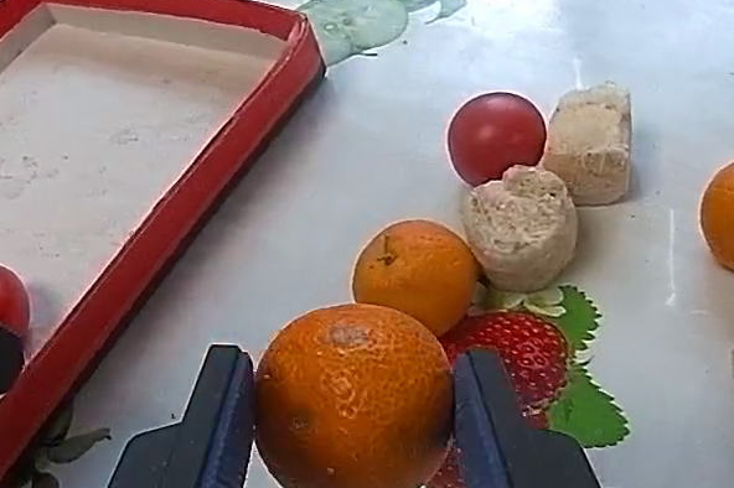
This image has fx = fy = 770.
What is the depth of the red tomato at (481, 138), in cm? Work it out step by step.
True size ~ 3.2 cm
Endpoints: (449, 151), (541, 117)
Size in pixels = sqrt((541 - 449)**2 + (151 - 117)**2) = 98 px
Distance from the camera = focal length * true size / size in pixels = 770 * 3.2 / 98 = 25.1 cm
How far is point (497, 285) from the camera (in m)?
0.222
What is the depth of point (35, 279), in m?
0.275
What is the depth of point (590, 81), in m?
0.279
